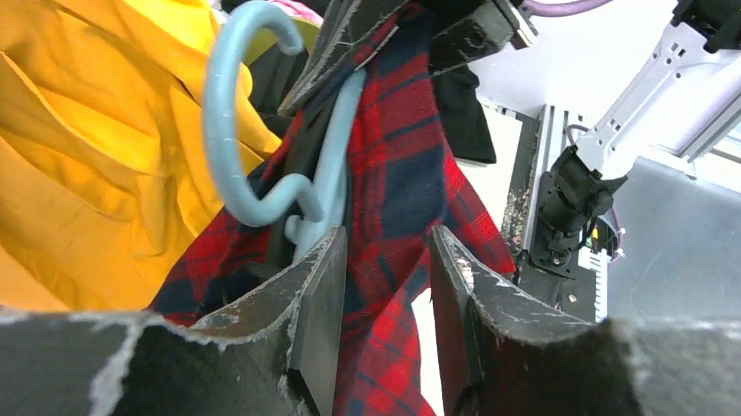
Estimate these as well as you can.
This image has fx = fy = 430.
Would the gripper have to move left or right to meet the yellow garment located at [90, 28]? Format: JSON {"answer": "left"}
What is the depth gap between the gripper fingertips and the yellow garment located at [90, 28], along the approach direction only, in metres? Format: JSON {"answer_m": 0.150}
